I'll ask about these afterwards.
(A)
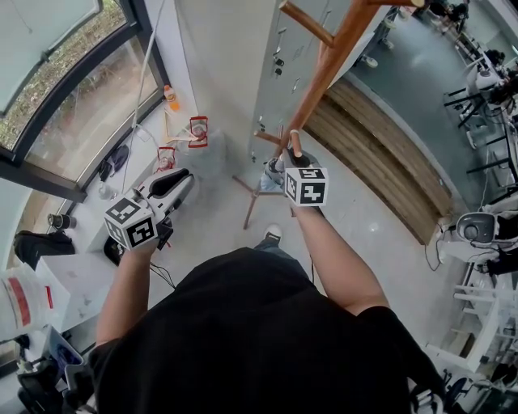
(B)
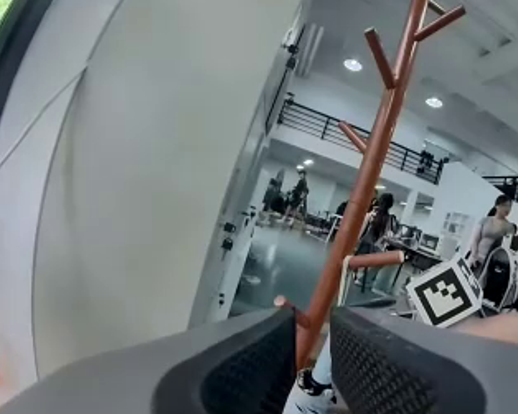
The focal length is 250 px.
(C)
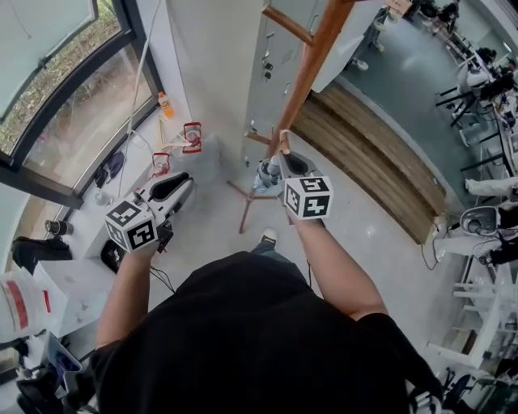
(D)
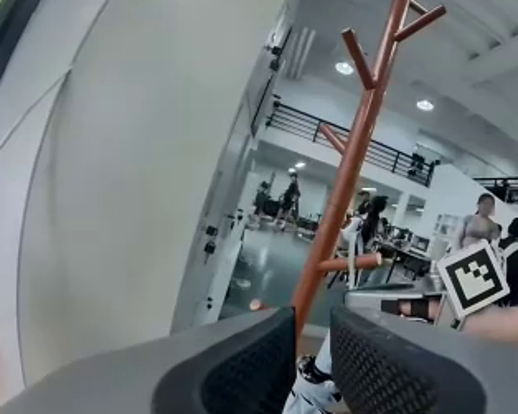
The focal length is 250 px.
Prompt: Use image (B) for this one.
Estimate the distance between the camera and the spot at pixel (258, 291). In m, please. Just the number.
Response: 2.4

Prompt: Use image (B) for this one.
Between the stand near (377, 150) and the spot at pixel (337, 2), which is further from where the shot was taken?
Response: spot at pixel (337, 2)

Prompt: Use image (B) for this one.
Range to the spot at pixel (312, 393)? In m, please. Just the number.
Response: 0.3

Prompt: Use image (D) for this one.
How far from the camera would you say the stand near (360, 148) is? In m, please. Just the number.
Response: 0.3

